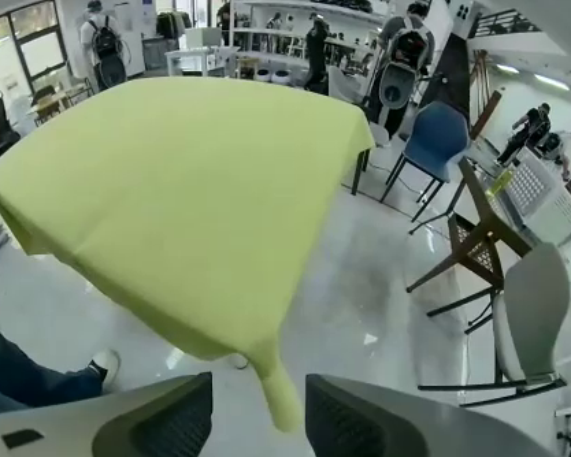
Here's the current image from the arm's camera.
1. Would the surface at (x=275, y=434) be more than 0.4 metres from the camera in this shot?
yes
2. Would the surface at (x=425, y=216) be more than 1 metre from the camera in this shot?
yes
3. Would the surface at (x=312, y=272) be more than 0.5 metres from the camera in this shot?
yes
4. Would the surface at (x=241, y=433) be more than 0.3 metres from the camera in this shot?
yes
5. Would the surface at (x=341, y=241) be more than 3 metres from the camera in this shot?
no
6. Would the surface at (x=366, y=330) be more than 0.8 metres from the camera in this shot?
yes
